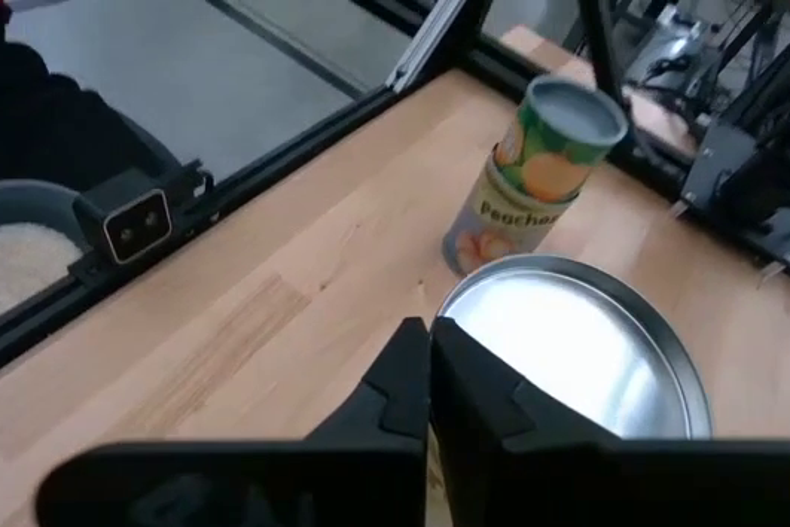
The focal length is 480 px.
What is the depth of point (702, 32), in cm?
247.0
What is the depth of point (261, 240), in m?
0.367
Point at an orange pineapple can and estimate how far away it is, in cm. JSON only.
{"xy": [570, 124], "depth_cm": 28.0}
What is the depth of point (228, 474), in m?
0.032
